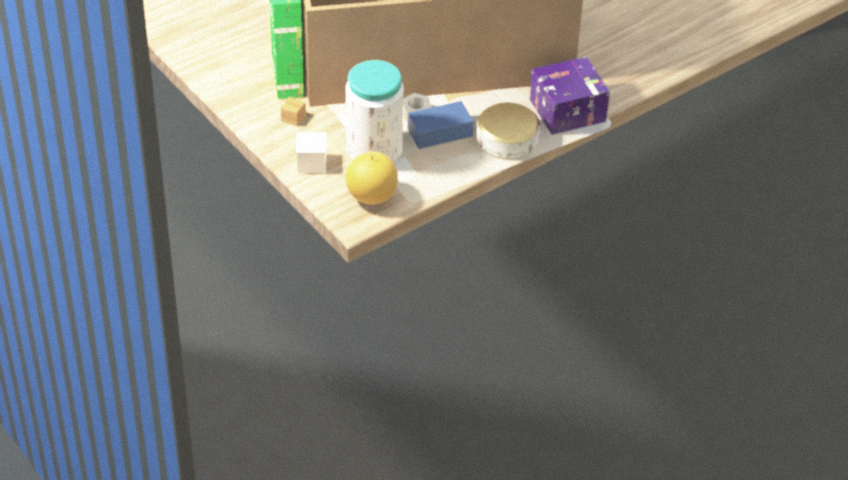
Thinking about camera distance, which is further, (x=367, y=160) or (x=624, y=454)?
(x=624, y=454)

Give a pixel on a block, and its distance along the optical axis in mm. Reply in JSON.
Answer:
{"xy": [293, 111], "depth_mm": 2527}

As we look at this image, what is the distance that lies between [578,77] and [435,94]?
20.5cm

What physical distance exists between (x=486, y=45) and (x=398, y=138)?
7.72 inches

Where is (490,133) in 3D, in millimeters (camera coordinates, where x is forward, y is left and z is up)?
(2490, -90, 144)

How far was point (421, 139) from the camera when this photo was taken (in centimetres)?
250.4

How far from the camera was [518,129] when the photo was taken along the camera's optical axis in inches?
98.29

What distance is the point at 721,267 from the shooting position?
353.8 cm

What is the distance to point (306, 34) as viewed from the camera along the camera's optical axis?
8.184ft

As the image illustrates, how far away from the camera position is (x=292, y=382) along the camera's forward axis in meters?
3.310

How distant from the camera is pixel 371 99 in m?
2.400

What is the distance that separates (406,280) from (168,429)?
1152mm

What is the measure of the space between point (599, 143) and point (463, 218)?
362 mm

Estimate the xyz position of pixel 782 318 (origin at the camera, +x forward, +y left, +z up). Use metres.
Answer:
(3.448, -0.672, -0.147)

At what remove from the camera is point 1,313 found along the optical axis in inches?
113.55

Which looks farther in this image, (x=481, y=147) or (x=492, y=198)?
(x=492, y=198)

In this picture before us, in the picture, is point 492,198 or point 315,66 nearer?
point 315,66

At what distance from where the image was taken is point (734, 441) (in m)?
3.238
